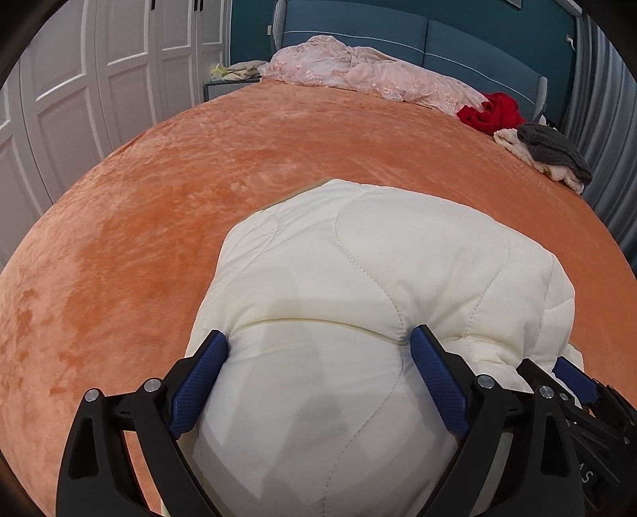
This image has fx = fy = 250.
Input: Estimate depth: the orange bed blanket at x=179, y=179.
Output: 27.5 centimeters
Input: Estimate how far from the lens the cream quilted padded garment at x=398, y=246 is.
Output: 11.6 centimeters
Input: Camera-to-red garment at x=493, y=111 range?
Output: 80.2 centimeters
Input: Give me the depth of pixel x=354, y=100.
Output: 73.2 centimeters
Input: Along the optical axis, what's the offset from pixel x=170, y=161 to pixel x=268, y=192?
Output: -4.3 centimeters
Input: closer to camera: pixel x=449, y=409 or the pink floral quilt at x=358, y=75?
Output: pixel x=449, y=409
